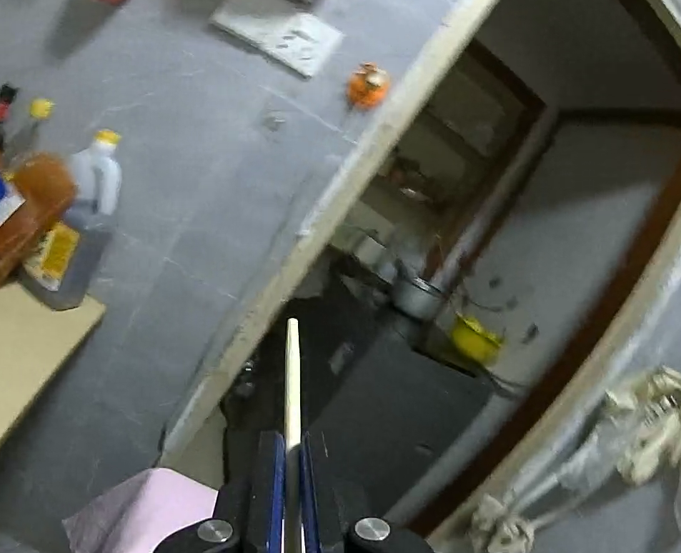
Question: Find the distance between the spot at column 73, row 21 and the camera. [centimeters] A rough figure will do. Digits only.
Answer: 50

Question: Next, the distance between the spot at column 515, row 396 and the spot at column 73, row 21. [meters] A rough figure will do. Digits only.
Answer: 1.43

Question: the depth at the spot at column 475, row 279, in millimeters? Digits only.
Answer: 1832

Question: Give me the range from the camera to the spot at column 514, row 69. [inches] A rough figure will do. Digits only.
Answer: 72

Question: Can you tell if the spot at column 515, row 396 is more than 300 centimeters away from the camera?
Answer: No

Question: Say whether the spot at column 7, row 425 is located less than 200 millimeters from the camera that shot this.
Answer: No

